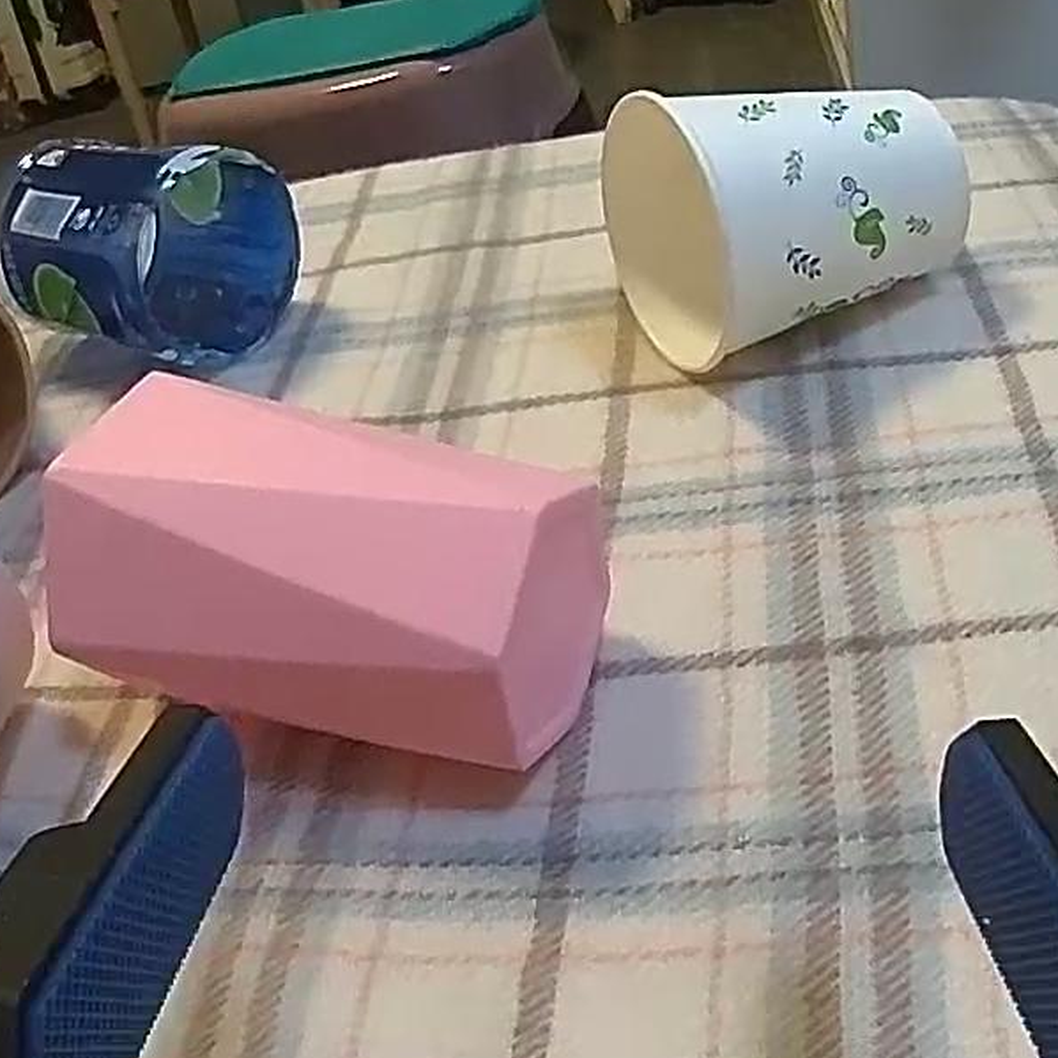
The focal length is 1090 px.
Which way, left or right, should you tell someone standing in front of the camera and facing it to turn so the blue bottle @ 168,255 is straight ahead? right
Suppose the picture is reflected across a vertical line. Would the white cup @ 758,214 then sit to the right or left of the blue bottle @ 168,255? left
